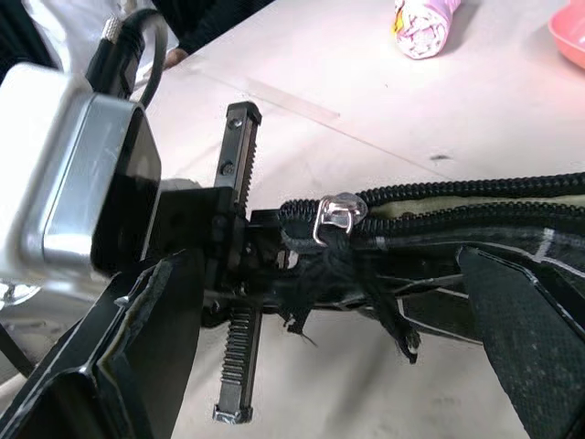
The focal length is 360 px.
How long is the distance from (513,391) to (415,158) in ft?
0.763

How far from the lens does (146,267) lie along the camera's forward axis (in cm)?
7.5

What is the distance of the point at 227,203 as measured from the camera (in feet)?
0.452

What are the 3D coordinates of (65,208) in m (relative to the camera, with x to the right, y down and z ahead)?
(-0.047, -0.003, 0.075)

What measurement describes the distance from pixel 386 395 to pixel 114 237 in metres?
0.164

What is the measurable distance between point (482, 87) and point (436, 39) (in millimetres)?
65

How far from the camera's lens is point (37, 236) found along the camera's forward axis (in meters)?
0.074

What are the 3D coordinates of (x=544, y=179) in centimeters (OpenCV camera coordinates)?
(6.6, -1.1, 9.3)

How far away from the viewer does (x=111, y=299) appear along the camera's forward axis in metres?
0.067

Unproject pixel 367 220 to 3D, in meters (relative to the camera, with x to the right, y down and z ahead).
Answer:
(0.021, 0.000, 0.095)

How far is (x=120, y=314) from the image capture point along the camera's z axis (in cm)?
6.4

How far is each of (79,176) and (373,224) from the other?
0.229ft

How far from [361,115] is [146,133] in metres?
0.280

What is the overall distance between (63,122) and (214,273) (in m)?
0.068

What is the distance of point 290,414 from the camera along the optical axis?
196mm

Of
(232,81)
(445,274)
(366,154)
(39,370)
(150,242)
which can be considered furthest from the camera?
(232,81)

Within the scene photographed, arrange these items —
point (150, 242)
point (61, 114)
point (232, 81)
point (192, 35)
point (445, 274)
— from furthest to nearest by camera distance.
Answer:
1. point (192, 35)
2. point (232, 81)
3. point (150, 242)
4. point (445, 274)
5. point (61, 114)

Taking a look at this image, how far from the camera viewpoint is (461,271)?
9.6 cm

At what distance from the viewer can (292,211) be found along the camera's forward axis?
0.320ft

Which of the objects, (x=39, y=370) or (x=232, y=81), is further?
(x=232, y=81)

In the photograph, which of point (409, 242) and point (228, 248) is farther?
point (228, 248)

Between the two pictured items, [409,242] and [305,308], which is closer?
[409,242]

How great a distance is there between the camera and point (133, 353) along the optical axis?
0.060m
